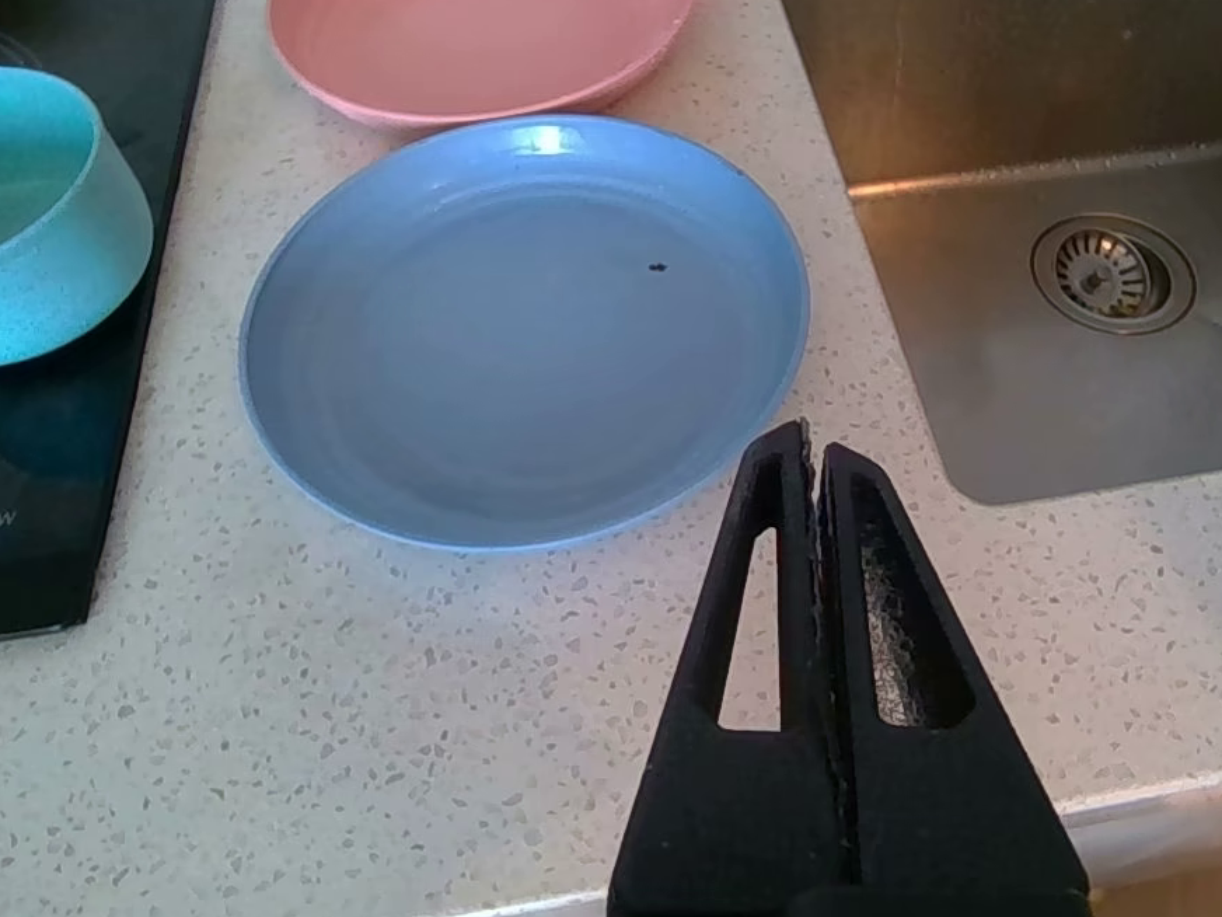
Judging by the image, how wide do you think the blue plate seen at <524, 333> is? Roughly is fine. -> Maybe 20 centimeters.
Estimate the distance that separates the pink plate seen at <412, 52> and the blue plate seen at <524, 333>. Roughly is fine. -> ~19 centimeters
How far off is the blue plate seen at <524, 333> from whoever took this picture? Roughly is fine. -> About 35 centimeters from the camera.
